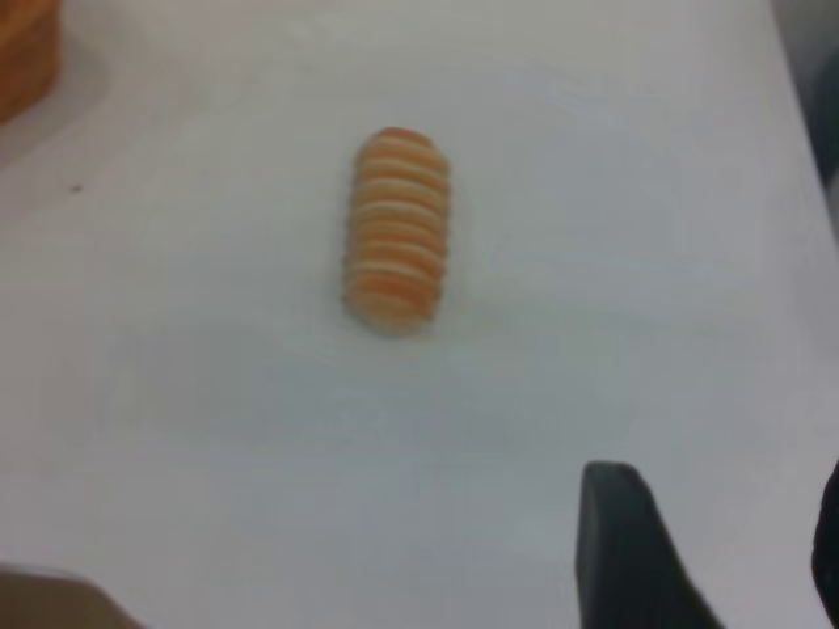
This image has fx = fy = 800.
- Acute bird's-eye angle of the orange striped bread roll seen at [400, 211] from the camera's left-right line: 88 degrees
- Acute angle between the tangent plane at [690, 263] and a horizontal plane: 0 degrees
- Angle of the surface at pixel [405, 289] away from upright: 71 degrees
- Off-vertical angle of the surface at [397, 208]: 86 degrees
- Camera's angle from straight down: 31 degrees
